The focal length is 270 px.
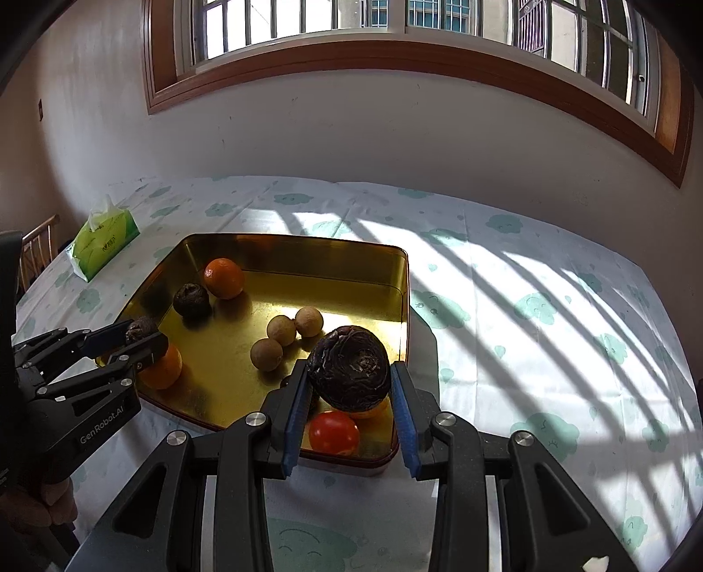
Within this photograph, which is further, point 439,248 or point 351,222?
point 351,222

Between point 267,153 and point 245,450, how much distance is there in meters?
0.679

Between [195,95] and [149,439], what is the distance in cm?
79.1

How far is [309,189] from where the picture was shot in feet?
1.422

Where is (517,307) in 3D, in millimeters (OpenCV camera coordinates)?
(176, 9, 245)

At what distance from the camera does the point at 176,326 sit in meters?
0.228

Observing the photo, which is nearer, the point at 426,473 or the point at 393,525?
the point at 426,473

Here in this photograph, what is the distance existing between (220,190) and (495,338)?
515mm

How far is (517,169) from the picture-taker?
428 mm

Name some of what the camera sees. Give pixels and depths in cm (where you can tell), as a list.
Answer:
- cloud-print tablecloth [549,317]: 23.4 cm
- red tomato [333,432]: 14.2 cm
- wooden chair [38,247]

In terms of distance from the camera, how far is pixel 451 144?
0.450 m

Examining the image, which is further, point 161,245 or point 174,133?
point 174,133

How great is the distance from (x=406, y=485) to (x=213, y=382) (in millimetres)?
161

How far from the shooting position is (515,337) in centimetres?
21.9

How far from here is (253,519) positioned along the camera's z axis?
4.1 centimetres

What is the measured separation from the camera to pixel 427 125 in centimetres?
44.0

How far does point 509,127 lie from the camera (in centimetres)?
37.9

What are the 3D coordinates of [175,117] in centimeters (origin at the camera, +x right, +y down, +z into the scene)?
(-52.9, -55.0, 55.1)
